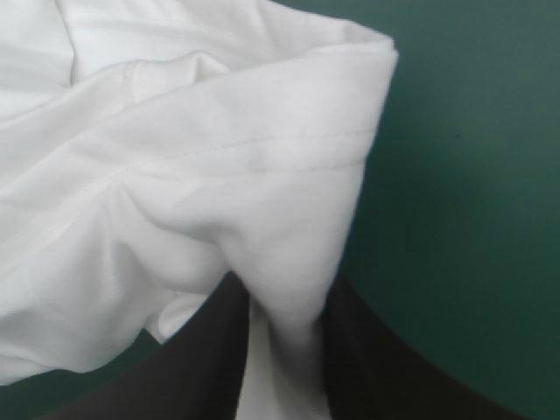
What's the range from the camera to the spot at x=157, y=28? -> roughly 17.7 cm
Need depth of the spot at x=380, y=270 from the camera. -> roughly 19.1 cm
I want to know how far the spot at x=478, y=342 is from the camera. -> roughly 18.9 cm
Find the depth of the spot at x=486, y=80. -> roughly 16.6 cm
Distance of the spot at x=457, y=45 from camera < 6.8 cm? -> no
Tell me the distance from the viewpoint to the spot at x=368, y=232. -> roughly 18.8 cm
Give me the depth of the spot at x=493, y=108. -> roughly 16.8 cm
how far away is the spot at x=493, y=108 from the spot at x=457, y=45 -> roughly 2.8 cm
